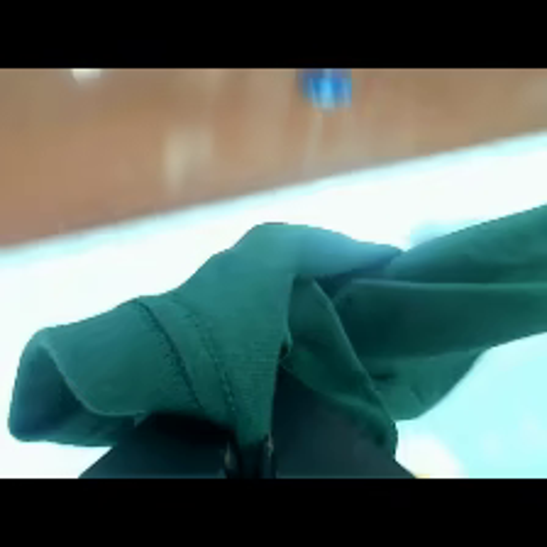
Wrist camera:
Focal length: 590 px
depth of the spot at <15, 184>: 91.9 centimeters.
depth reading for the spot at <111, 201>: 91.7 centimeters.
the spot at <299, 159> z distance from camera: 103.9 centimeters.
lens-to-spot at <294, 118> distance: 109.5 centimeters.
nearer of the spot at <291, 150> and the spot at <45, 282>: The spot at <45, 282>.
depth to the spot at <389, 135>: 111.4 centimeters.
